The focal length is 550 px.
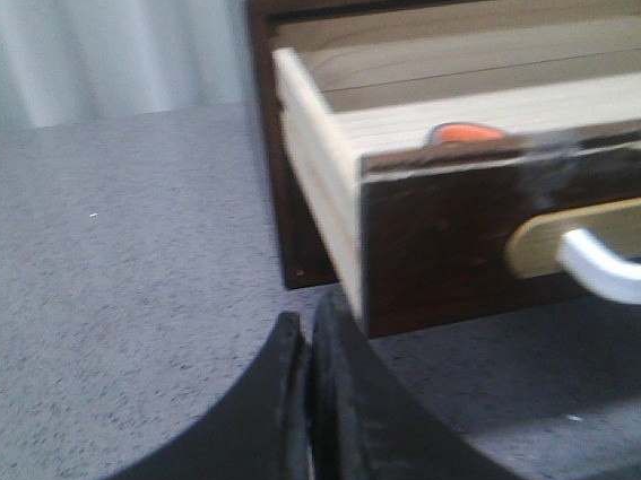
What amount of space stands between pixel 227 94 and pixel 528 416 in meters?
0.602

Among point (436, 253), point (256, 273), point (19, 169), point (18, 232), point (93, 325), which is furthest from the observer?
point (19, 169)

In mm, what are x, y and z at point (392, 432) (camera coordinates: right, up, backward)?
(9, -24, -69)

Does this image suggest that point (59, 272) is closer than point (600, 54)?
No

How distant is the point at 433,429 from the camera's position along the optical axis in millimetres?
71

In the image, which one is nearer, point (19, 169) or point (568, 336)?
point (568, 336)

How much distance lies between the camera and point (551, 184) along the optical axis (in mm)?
190

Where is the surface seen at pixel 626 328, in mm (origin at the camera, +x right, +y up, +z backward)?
(194, -56, -357)

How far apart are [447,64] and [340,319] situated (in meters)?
0.332

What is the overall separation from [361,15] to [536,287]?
0.227 meters

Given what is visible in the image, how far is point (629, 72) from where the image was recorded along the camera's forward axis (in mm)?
394

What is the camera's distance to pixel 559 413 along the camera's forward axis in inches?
12.13

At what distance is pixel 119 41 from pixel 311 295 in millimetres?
482

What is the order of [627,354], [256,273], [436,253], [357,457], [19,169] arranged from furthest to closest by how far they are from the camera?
1. [19,169]
2. [256,273]
3. [627,354]
4. [436,253]
5. [357,457]

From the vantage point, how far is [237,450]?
0.064 metres

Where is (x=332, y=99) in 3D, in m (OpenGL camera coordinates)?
(0.009, 0.096, -0.379)

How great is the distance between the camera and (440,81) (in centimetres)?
39.3

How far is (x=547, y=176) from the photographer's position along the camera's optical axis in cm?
18.8

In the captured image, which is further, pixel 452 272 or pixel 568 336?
pixel 568 336

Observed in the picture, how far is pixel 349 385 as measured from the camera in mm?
82

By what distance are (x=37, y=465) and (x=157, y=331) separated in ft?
0.356

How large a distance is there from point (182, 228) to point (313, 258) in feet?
0.514

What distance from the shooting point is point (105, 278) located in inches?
17.47
